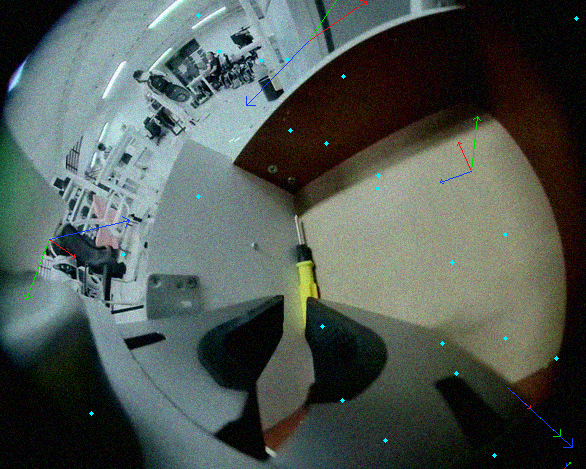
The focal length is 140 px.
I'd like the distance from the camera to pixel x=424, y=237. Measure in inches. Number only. 4.0
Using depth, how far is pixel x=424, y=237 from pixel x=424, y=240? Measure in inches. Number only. 0.1
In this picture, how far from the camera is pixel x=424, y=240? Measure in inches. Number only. 4.0
